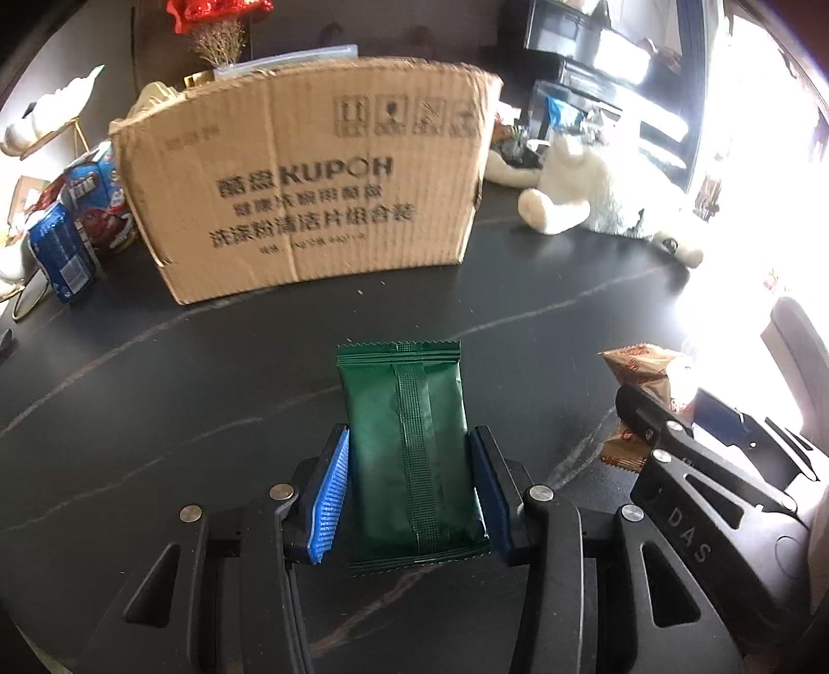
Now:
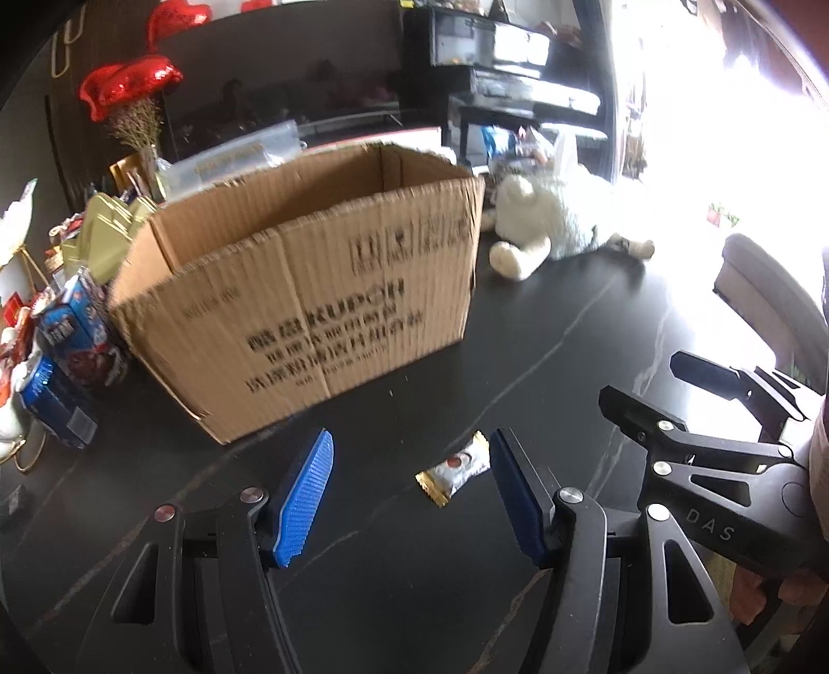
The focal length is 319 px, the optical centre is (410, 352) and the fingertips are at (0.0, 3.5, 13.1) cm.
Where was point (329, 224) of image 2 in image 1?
[316, 77]
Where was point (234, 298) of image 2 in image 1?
[213, 136]
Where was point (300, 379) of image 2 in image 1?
[265, 246]
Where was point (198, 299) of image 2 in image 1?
[181, 131]
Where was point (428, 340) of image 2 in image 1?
[417, 247]
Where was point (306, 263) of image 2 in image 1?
[287, 112]
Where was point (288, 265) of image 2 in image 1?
[270, 111]
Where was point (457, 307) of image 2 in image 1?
[456, 219]
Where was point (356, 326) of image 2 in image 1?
[332, 199]
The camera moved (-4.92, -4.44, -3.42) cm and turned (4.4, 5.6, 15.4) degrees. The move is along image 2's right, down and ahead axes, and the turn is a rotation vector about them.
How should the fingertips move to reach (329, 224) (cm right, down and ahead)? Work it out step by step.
Same point in image 1: (316, 77)
Lens distortion: too large to triangulate
Depth ≈ 14.5 cm
Right of the camera ≈ -4.0 cm
Down from the camera ≈ -6.3 cm
Offset = (right, down, depth) - fingertips = (-4.0, -6.3, 14.5) - (0.0, 3.5, 13.1) = (-4.0, -9.8, 1.4) cm
Is that point where the fingertips would close? no
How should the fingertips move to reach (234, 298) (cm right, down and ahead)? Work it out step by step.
Same point in image 1: (213, 136)
Lens distortion: too large to triangulate
Depth ≈ 14.4 cm
Right of the camera ≈ -9.0 cm
Down from the camera ≈ -2.8 cm
Offset = (right, down, depth) - fingertips = (-9.0, -2.8, 14.4) - (0.0, 3.5, 13.1) = (-9.0, -6.3, 1.3) cm
Is that point where the fingertips would close? no
